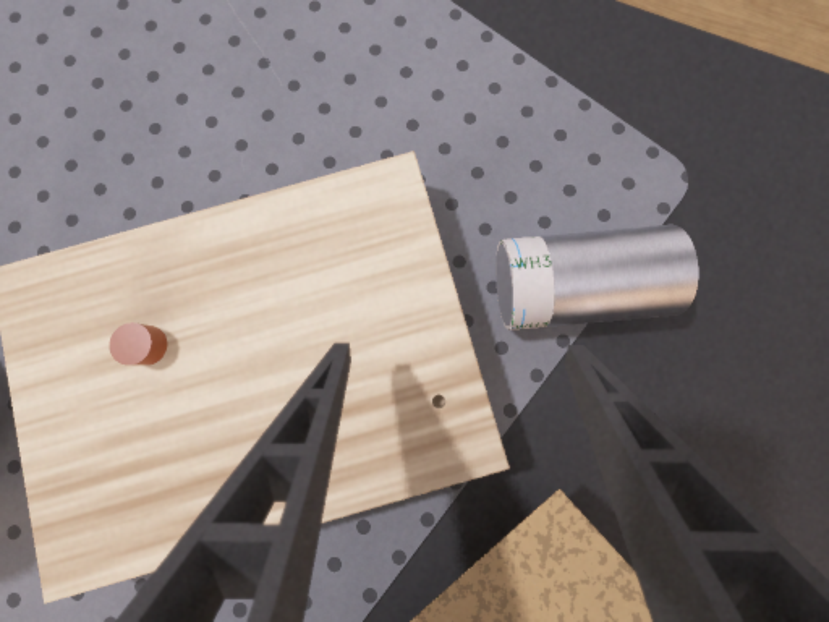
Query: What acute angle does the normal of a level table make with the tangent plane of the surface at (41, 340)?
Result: about 90°
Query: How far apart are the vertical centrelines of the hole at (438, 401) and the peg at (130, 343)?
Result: about 10 centimeters
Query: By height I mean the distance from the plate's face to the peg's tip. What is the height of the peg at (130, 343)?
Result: about 1 centimeter
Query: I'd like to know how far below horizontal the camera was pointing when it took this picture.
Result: about 83°
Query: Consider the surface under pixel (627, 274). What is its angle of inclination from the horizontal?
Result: about 10°
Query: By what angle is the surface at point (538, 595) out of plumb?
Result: about 45°
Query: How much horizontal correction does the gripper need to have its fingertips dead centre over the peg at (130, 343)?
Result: about 10 centimeters
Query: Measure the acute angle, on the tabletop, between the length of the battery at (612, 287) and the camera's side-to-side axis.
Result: about 5°
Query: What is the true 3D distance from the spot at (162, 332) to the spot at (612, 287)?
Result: about 15 centimeters
